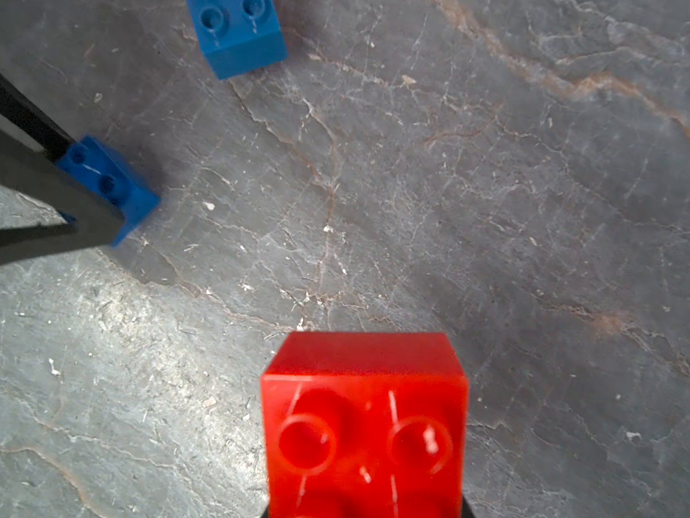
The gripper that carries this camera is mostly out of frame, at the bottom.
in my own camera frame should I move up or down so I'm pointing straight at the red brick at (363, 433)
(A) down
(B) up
(B) up
